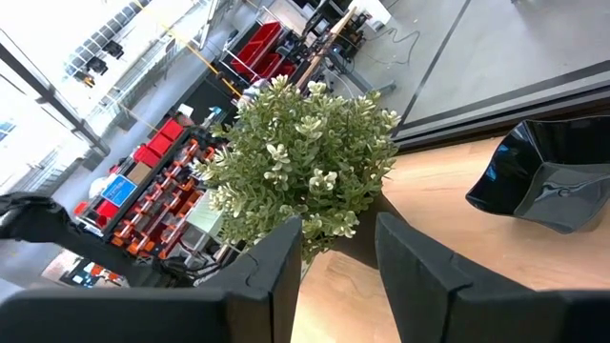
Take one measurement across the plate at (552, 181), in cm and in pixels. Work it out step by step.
Real size ≈ 8.1 cm
Opposite edges: (537, 120), (537, 222)
Size in pixels = 222 − 120 = 102 px
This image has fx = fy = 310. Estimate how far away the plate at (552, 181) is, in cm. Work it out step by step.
Depth = focal length × real size / size in pixels = 310 × 8.1 / 102 = 24.6 cm
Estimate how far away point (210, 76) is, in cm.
351.6
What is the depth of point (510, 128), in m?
0.31
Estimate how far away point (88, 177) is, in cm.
344.3
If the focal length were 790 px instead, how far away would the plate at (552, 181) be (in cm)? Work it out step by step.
Depth = focal length × real size / size in pixels = 790 × 8.1 / 102 = 62.7 cm
